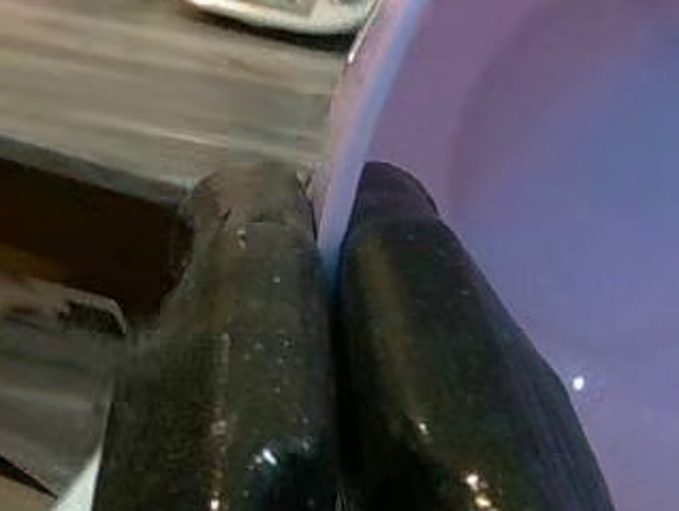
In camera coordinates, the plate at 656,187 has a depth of 6 in.
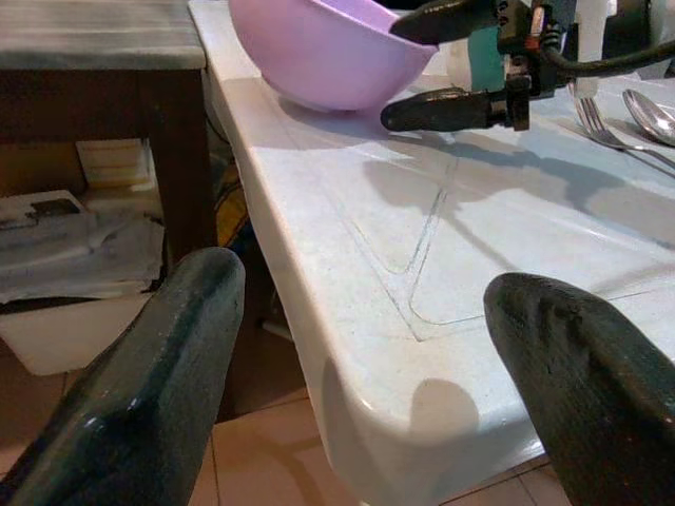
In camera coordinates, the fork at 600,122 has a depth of 12 in.
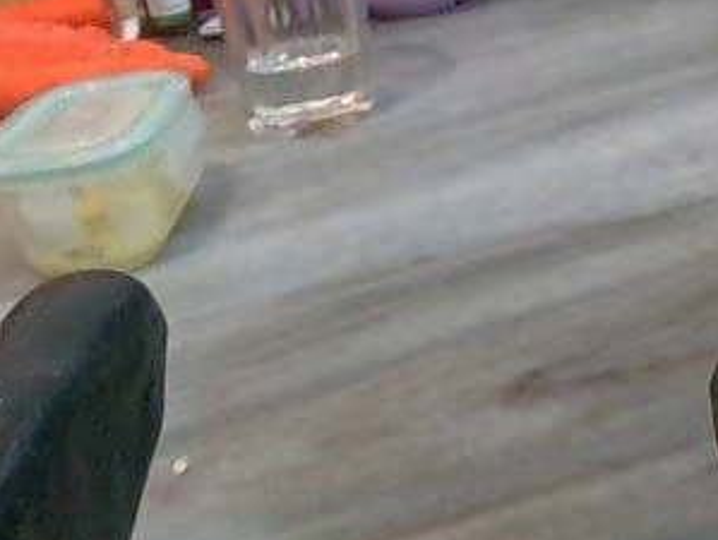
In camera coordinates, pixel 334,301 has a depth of 11 in.
